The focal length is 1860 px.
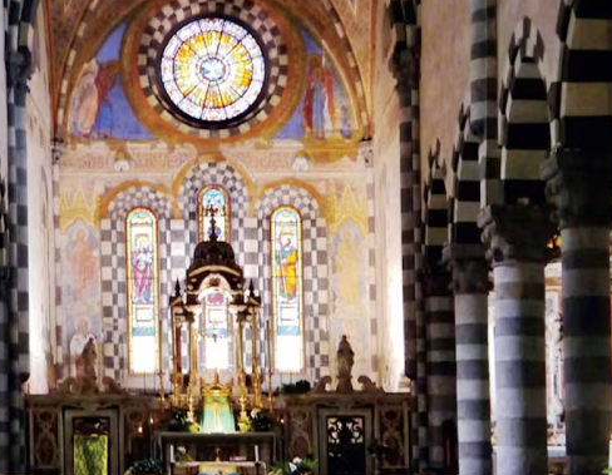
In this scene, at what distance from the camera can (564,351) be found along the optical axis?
21.3m

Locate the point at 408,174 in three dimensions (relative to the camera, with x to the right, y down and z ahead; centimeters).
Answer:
(188, -115, 3427)

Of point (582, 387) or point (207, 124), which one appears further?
point (207, 124)

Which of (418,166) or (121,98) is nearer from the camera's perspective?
(418,166)

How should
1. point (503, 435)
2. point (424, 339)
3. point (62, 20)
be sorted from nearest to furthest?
point (503, 435), point (424, 339), point (62, 20)

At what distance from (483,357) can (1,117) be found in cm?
979

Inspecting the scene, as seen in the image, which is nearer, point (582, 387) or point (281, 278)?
point (582, 387)

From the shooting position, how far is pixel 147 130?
44.7m

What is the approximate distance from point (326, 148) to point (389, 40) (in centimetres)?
576

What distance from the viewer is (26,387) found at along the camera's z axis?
3872 centimetres

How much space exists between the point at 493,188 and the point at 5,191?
11.5 m

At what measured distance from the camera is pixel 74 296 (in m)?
44.1

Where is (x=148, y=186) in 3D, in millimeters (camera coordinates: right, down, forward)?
(-3778, -1233, 44562)

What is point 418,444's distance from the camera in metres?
33.8

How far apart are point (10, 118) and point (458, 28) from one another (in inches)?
373

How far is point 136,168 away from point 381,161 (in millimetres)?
6138

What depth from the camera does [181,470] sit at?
1349 inches

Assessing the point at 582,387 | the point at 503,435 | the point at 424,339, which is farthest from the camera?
the point at 424,339

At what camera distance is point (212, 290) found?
133ft

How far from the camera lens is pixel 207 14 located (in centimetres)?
4469

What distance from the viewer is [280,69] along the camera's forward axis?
44785 millimetres

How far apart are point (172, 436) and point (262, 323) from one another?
762cm

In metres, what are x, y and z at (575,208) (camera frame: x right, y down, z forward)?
(2.99, -0.32, 20.84)
